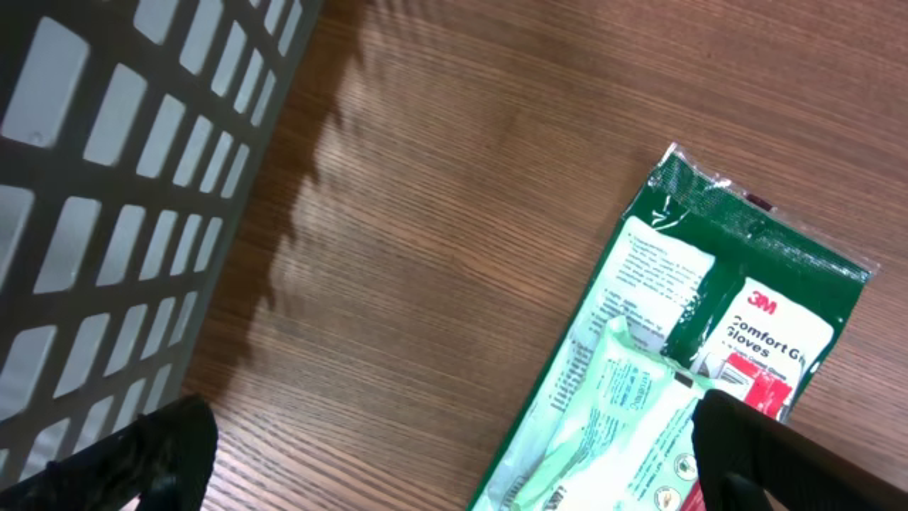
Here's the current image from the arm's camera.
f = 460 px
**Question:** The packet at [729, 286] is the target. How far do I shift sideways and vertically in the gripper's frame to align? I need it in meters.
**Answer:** Shift 0.152 m right and 0.053 m down.

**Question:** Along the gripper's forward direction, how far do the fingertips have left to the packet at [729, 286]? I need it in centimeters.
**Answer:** Approximately 14.9 cm.

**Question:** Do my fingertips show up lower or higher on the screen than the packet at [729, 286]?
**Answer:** The fingertips are lower in the picture.

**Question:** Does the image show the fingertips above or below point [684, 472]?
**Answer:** The fingertips appear above point [684, 472] in the image.

